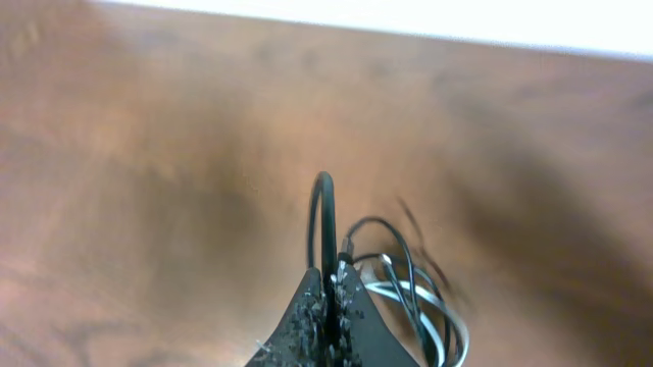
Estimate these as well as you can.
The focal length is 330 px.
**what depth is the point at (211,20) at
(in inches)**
Roughly 23.6 in from the viewpoint.

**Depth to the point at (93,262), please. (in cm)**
Close to 42.0 cm.

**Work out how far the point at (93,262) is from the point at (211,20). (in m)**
Around 0.445 m.

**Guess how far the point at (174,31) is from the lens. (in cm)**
Depth: 60.5 cm.

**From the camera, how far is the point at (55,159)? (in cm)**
Looks like 51.1 cm.

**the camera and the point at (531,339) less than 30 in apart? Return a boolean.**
True

